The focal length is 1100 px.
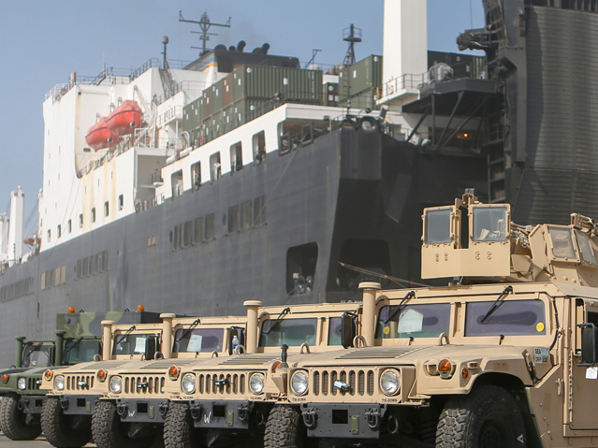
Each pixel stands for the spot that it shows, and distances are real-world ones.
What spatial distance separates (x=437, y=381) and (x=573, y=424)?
5.83 ft

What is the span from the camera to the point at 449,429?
9.26m

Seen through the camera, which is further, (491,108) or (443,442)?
(491,108)

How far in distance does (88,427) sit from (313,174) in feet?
55.1

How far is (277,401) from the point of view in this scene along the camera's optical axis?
10.7 m

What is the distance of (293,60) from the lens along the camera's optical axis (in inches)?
1956

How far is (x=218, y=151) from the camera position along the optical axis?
43.0m

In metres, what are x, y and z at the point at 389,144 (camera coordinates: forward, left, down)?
(33.04, -2.72, -2.39)

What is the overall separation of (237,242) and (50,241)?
28.3 metres

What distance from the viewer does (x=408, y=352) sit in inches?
398

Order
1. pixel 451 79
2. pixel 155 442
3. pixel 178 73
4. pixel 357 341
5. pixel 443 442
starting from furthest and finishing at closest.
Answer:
pixel 178 73
pixel 451 79
pixel 155 442
pixel 357 341
pixel 443 442

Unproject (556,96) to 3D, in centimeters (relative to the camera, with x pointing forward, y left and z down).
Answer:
(3186, -752, -373)

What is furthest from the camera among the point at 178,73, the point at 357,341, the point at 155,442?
the point at 178,73

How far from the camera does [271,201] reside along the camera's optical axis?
3675 centimetres

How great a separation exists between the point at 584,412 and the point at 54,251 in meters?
53.1

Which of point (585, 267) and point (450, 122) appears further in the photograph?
point (450, 122)

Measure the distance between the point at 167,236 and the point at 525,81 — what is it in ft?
63.0

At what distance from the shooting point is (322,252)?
33.4 meters

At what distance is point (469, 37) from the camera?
33.2 metres

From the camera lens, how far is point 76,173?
60.9 m

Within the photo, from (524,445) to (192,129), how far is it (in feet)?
128

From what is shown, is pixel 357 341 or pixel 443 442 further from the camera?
pixel 357 341

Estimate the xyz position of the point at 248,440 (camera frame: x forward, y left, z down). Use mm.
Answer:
(13003, 588, 2542)
